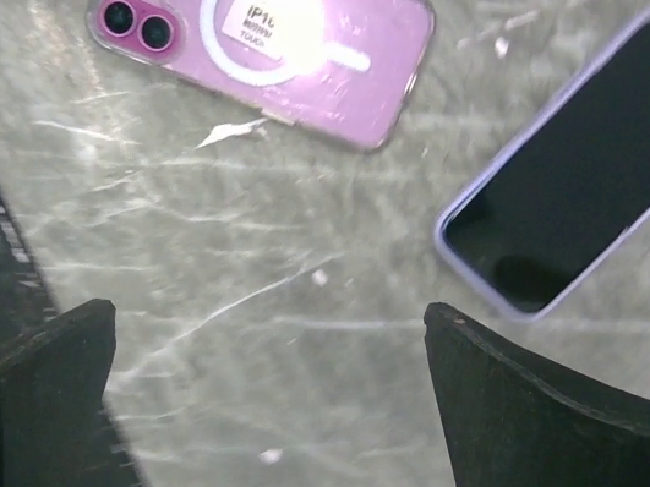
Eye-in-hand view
deeper of pixel 162,92 and pixel 300,475	pixel 300,475
distance from camera to pixel 36,20	239mm
pixel 392,181 distance from viewpoint	270mm
depth reading for pixel 181,338	277mm
pixel 262,39 z-depth	243mm
camera depth of pixel 496,308	288mm
